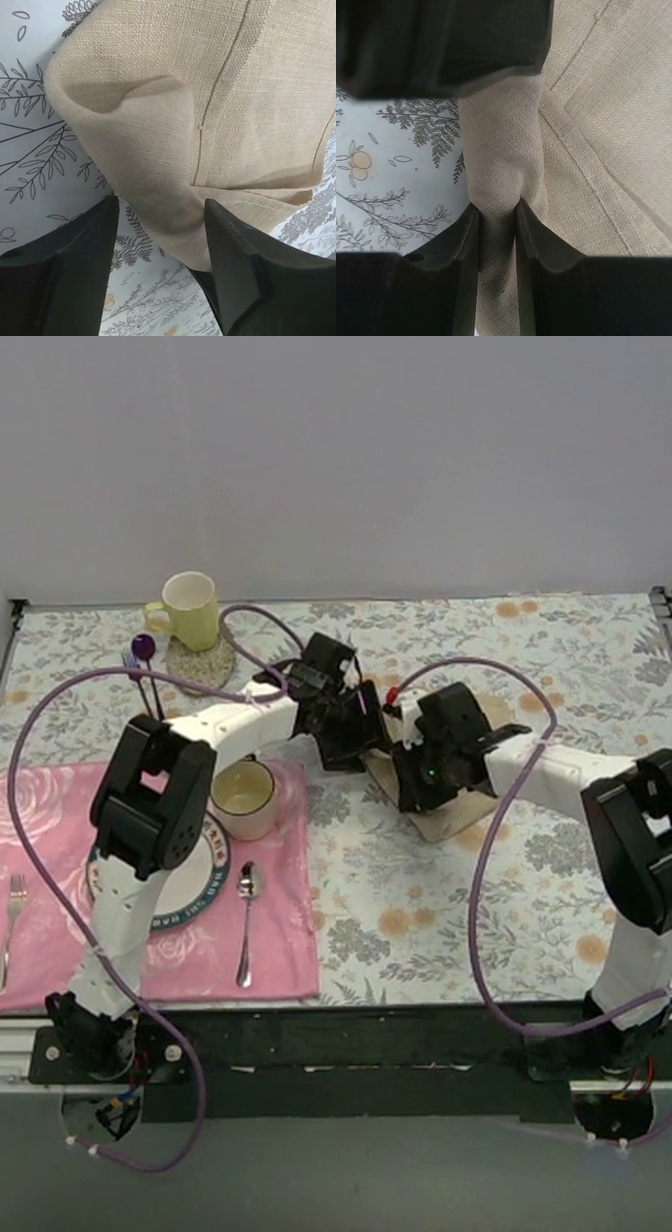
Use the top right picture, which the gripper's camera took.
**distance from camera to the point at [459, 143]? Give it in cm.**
14.4 cm from the camera.

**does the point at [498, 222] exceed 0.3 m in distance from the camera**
no

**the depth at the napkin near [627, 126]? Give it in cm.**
About 13.8 cm from the camera.

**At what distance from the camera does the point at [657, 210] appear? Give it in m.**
0.153 m from the camera.

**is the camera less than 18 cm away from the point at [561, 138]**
yes

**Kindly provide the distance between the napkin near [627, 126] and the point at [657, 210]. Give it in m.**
0.053 m

